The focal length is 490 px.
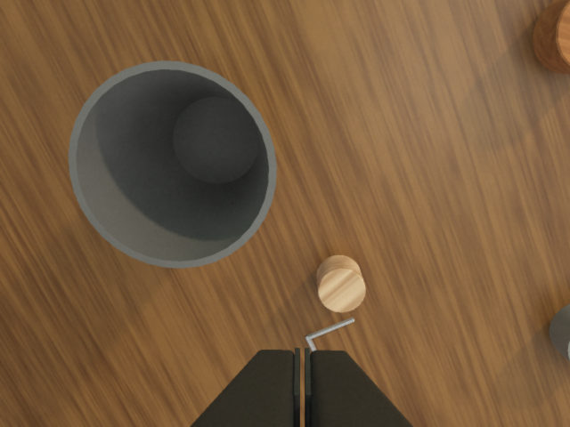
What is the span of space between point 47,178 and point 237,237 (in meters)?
0.165

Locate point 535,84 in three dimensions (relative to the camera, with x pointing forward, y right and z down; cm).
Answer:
(27.8, 14.2, -7.3)

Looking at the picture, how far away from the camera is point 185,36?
0.911 ft

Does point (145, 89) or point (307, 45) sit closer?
point (145, 89)

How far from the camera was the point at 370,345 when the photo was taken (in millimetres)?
323

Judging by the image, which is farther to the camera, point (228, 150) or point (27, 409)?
point (27, 409)

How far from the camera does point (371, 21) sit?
10.74 inches

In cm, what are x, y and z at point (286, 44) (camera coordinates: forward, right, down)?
(27.7, 0.1, -9.6)

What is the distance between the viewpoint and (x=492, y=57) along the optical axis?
275 millimetres

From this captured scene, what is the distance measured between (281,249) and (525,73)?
0.174m

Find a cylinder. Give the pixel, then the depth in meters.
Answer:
[340, 284], 0.286 meters

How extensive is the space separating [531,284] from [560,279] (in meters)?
0.018

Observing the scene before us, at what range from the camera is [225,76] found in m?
0.283

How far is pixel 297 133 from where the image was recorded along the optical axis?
29.0 cm

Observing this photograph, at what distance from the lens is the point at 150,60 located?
0.282m

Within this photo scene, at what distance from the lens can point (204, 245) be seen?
21.1cm

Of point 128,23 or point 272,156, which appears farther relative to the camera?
point 128,23

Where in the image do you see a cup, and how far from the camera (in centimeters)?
(172,164), 28.1 centimeters

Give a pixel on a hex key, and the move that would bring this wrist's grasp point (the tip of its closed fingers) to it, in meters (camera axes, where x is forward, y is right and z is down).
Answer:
[325, 331], offset (0.227, 0.023, 0.045)

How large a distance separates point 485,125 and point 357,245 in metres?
0.102
